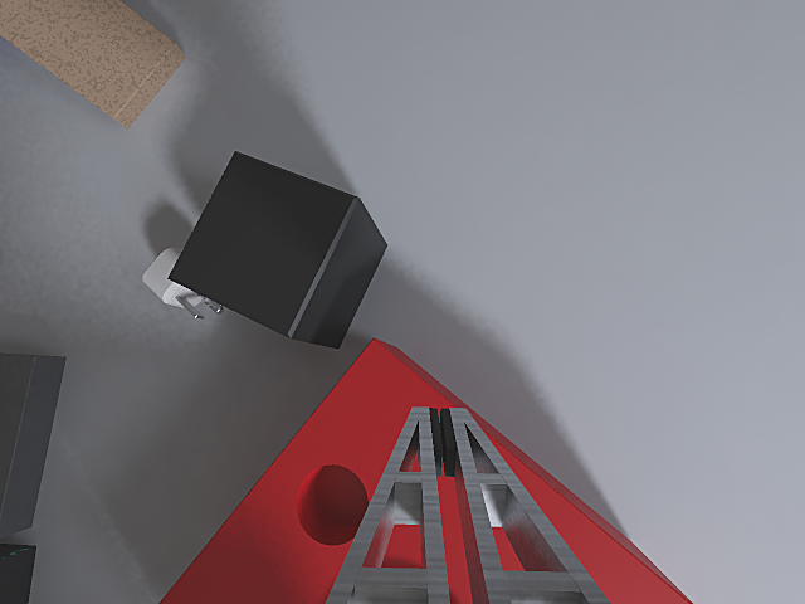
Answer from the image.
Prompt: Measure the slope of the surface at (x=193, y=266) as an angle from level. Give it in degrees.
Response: ~0 deg

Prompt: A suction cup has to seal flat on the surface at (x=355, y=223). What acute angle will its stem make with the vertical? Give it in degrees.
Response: ~90 deg

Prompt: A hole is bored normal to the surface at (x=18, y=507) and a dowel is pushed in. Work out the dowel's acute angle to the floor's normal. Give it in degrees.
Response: ~90 deg

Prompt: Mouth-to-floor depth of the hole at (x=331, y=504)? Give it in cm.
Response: ~1.8 centimeters

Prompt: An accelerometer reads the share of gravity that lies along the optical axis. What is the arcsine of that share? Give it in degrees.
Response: ~76 deg

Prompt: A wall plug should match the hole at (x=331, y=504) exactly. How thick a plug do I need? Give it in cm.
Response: ~2.7 centimeters

